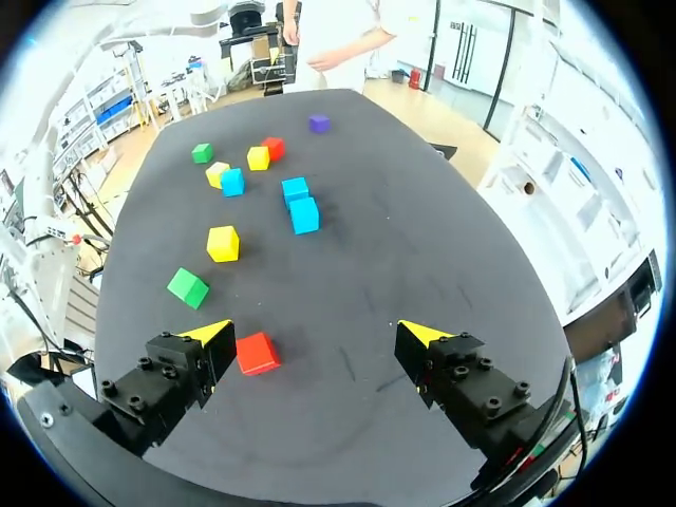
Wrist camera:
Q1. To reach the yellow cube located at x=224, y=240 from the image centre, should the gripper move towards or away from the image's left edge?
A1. Towards.

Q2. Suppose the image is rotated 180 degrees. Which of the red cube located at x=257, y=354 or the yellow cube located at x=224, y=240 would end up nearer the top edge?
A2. The red cube.

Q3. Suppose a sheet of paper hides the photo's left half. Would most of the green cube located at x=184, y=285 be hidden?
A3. Yes.

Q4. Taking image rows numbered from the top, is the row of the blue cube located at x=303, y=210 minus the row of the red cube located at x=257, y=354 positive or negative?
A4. Negative.

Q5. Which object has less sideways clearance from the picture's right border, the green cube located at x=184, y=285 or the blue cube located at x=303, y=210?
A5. The blue cube.

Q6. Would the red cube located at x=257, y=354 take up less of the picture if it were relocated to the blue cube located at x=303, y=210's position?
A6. Yes.

